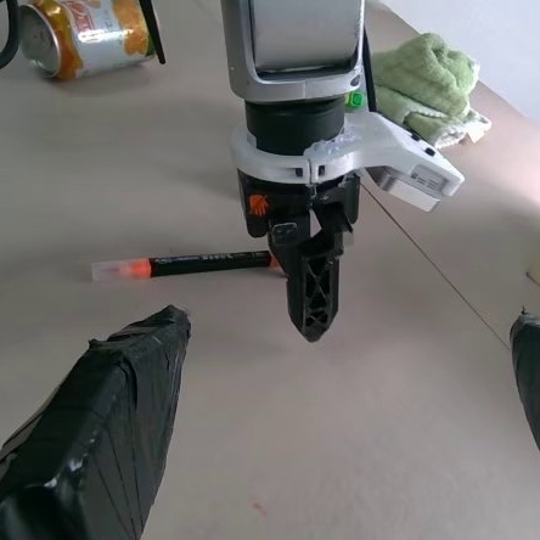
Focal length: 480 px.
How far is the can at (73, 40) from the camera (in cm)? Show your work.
Physical size ≈ 9.9 cm
Edge pixels: (21, 40), (151, 40)
Apparent size = 151 - 21 = 130 px
Distance = focal length · physical size / apparent size = 480 · 9.9 / 130 = 36.6 cm
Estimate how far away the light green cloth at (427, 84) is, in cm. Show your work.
Physical size ≈ 11.2 cm
Edge pixels: (417, 36), (441, 146)
Apparent size = √((441 - 417)² + (146 - 36)²) = 113 px
Distance = focal length · physical size / apparent size = 480 · 11.2 / 113 = 47.6 cm
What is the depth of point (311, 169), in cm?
21.2
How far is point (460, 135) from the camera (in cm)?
51.4
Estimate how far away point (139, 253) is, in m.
0.276
